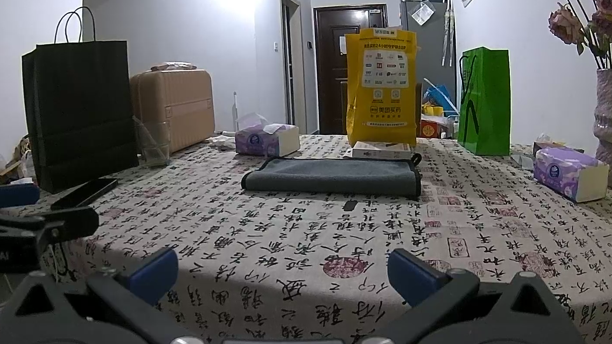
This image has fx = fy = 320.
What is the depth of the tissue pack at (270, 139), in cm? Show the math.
Physical size ≈ 16.3 cm
Edges: (235, 141), (299, 139)
Size in pixels = √((299 − 235)² + (141 − 139)²) = 64 px
Depth = focal length × physical size / size in pixels = 320 × 16.3 / 64 = 81.5 cm
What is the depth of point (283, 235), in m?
0.38
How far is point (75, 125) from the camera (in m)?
0.60
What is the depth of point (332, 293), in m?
0.27
